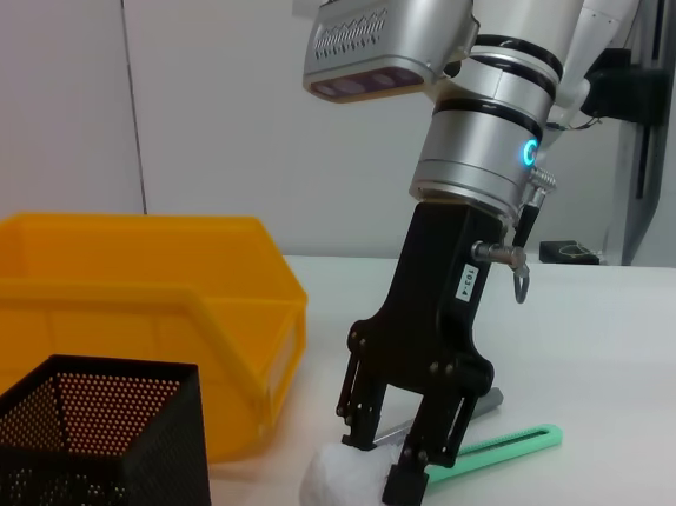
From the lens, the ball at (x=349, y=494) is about 0.32 m away.
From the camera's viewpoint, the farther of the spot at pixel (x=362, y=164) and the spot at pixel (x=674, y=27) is the spot at pixel (x=674, y=27).
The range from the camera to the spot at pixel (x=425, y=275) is 0.32 m.
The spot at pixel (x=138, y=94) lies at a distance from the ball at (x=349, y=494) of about 0.59 m.
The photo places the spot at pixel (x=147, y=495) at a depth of 0.27 m.
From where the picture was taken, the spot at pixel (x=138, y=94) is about 0.78 m away.
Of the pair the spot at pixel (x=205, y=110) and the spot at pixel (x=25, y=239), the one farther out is the spot at pixel (x=205, y=110).
